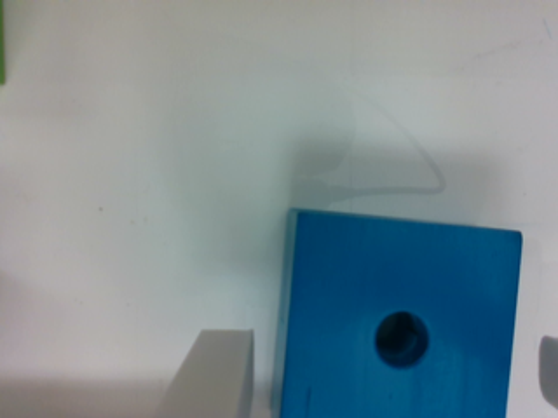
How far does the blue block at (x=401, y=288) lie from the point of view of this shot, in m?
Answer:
Roughly 0.160m.
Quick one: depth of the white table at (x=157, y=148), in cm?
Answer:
Roughly 18.1cm.
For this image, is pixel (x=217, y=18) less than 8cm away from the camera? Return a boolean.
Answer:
False
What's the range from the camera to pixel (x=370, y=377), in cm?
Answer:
Roughly 16.0cm.
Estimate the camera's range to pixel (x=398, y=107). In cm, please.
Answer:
Roughly 18.8cm.
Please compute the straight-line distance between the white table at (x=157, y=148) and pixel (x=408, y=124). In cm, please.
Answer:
Roughly 8.8cm.
